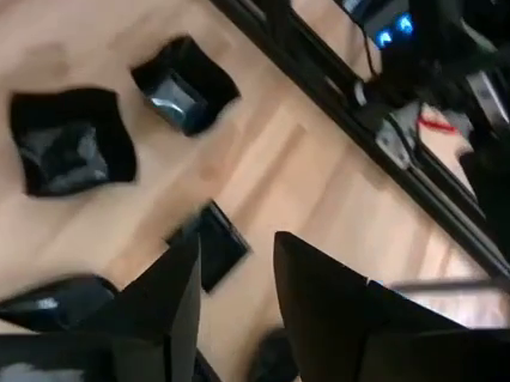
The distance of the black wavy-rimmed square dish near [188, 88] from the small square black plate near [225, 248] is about 0.153m.
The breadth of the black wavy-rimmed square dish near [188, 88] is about 0.078m.
